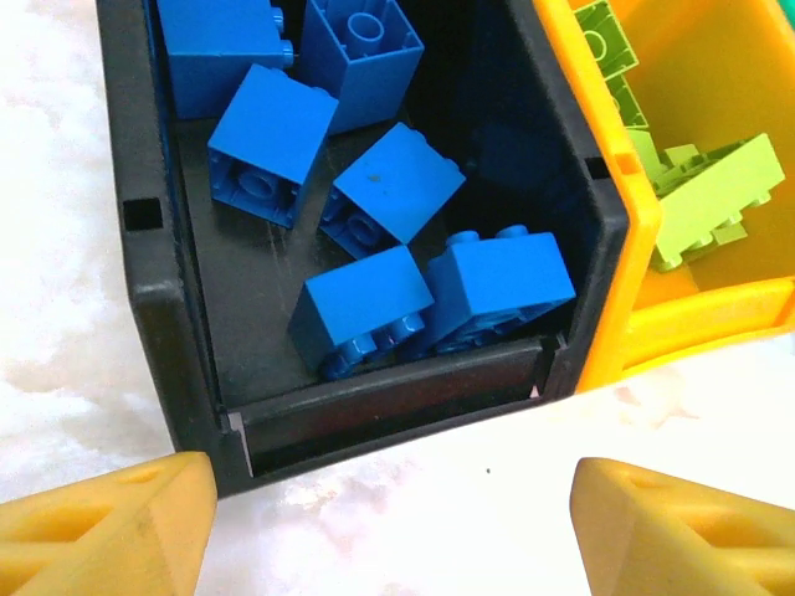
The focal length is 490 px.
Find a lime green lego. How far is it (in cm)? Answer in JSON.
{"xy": [735, 176], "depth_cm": 17.1}
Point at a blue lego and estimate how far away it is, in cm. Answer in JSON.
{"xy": [363, 49], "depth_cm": 16.8}
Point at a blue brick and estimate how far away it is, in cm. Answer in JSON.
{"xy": [266, 142], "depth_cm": 15.5}
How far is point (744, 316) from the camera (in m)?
0.187
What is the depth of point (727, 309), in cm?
18.0
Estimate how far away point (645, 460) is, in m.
0.199
